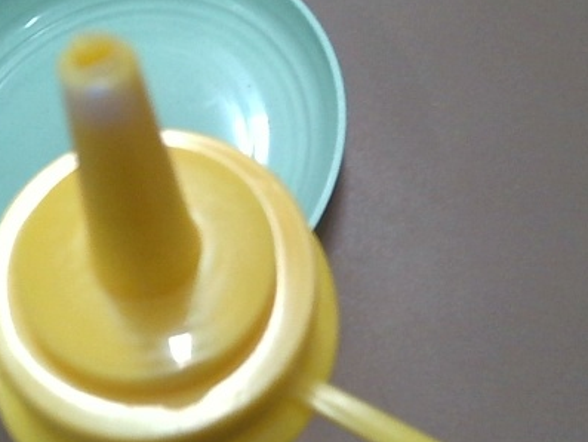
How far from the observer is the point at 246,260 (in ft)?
0.28

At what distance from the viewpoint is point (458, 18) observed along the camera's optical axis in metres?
0.27

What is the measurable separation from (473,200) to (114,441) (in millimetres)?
189

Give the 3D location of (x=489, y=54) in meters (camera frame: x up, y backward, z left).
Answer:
(0.073, -0.260, -0.085)

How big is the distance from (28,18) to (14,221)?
8.72 inches

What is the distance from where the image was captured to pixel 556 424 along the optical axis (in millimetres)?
203

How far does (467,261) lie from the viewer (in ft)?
0.74

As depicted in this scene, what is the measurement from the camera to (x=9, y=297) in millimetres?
80

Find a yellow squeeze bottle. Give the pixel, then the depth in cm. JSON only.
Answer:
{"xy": [154, 327], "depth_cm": 8.0}

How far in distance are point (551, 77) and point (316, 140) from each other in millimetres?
106

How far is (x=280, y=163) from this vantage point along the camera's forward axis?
9.30 inches

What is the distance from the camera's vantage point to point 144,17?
0.889 feet

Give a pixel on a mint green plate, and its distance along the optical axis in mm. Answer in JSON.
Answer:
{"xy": [242, 46], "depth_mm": 261}

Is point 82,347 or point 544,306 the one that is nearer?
point 82,347

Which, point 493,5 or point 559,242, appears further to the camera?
point 493,5

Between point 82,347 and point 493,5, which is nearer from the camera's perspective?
point 82,347

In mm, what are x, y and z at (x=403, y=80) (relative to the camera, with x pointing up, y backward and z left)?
(62, -258, -48)

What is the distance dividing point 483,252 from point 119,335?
0.18 m

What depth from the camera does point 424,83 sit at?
25.7 cm
